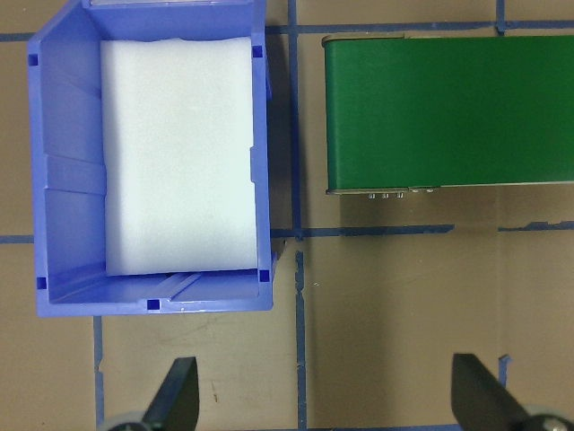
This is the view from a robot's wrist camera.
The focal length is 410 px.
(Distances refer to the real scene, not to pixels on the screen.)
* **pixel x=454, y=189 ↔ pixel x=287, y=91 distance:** 22.9 cm
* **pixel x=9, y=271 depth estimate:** 49.7 cm
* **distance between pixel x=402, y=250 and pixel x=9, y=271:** 47.1 cm
